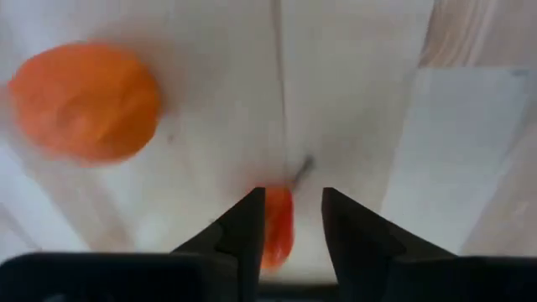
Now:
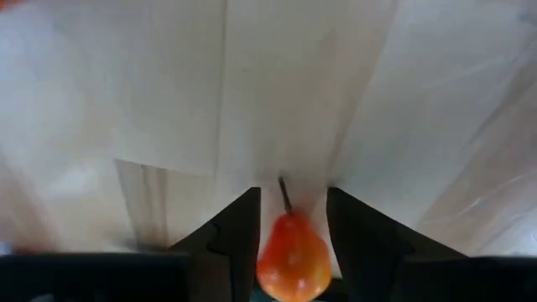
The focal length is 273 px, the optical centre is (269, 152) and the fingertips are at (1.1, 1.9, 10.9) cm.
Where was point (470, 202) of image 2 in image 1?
[513, 212]
